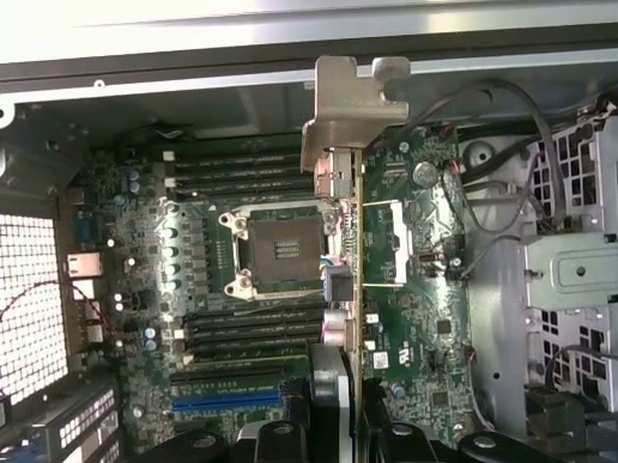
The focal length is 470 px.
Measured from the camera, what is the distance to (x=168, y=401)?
371 mm

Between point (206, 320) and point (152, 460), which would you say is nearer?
point (152, 460)

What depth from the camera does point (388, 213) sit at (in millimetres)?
378

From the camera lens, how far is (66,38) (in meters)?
0.395

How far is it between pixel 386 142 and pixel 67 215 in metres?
0.245

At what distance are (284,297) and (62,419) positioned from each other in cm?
17.2

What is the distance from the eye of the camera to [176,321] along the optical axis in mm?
369

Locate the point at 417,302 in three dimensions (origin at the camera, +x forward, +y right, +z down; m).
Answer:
(0.377, 0.087, 0.057)

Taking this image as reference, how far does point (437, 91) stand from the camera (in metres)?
0.275

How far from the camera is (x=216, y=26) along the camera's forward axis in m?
0.398

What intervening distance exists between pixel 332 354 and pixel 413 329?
0.797 feet

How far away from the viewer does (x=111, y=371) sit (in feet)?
1.212

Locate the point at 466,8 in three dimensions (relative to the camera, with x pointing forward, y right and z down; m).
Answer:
(0.402, 0.132, -0.187)

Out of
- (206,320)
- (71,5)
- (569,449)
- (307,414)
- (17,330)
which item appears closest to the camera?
(307,414)

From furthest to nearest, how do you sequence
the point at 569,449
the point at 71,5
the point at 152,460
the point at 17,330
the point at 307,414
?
the point at 71,5 > the point at 569,449 > the point at 17,330 > the point at 307,414 > the point at 152,460

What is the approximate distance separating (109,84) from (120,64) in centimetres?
1.1

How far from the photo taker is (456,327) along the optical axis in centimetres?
37.7

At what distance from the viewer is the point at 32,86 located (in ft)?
0.740

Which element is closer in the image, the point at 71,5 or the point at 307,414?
the point at 307,414

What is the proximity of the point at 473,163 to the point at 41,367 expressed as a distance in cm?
35.7

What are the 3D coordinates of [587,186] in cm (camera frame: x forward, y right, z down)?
(31.7, 18.8, -3.1)

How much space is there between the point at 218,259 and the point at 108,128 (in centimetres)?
12.3

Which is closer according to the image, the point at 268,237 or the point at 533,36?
the point at 533,36
